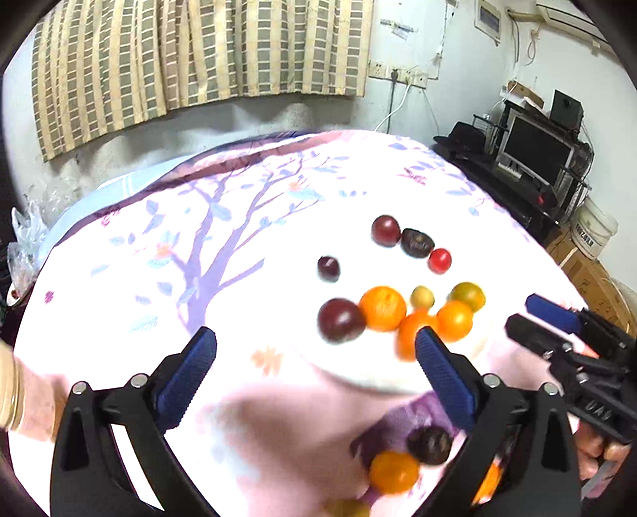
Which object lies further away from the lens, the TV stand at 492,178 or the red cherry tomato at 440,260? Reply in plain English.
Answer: I think the TV stand.
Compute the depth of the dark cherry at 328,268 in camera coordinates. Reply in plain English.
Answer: Its depth is about 24.5 centimeters.
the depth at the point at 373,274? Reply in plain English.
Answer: The point at 373,274 sits about 27.2 centimeters away.
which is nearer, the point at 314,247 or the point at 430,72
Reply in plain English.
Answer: The point at 314,247.
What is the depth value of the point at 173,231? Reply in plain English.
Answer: That's 30.5 centimeters.
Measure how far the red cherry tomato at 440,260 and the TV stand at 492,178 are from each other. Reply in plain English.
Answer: ~96.5 centimeters
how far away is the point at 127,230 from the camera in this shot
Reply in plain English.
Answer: Around 30.4 centimeters.
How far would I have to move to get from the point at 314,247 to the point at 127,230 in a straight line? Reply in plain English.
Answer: 29.9 centimeters
